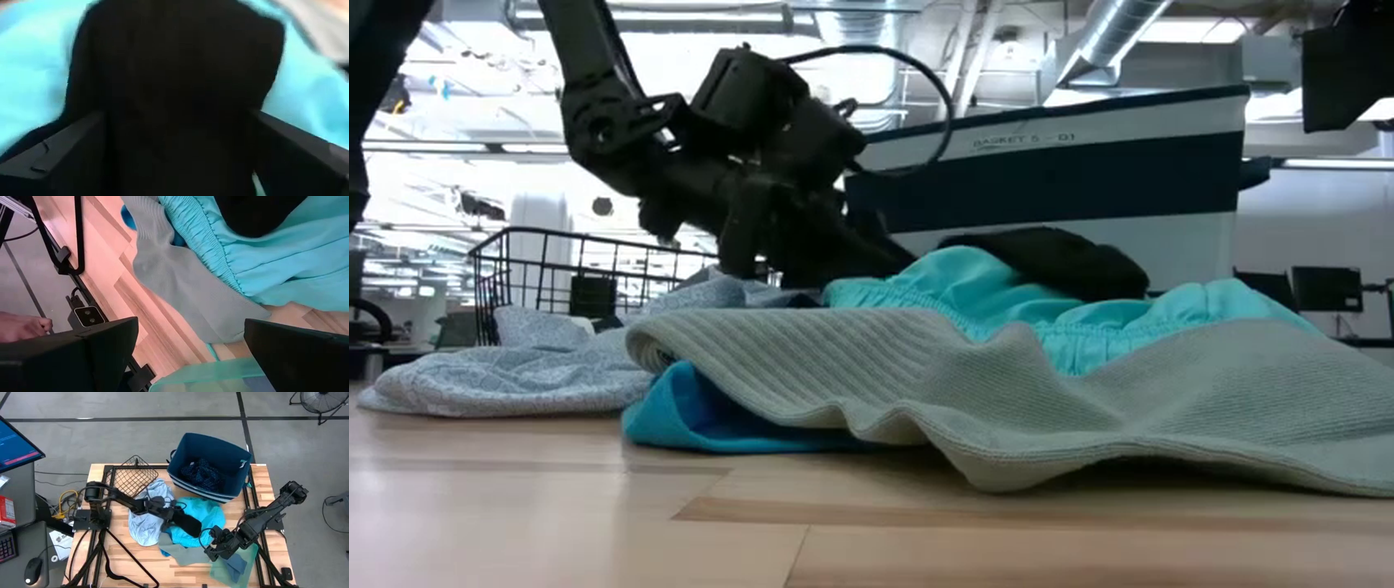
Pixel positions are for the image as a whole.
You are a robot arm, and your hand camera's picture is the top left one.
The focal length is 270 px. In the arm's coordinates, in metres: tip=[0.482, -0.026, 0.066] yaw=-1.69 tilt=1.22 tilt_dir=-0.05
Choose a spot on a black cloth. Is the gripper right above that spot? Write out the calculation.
Black cloth: at (176, 81)
Going straight down, the gripper lands at: (178, 122)
Offset right in the image ≈ 0.001 m
Offset up in the image ≈ 0.011 m
Image right, in the arm's axes = (cos(yaw), sin(yaw)) = (cos(-1.69), sin(-1.69)) = (-0.119, -0.993)
Image up, in the arm's axes = (-sin(yaw), cos(yaw)) = (0.993, -0.119)
Move = offset right · image right + offset up · image up = 0.001 · (-0.119, -0.993) + 0.011 · (0.993, -0.119) = (0.011, -0.002) m
New position = tip + move = (0.482, -0.026) + (0.011, -0.002) = (0.493, -0.028) m
Length of the move = √(0.011² + (-0.002)²) = 0.011 m
Lined up (within 0.02 m)? 0.011 < 0.02, so yes
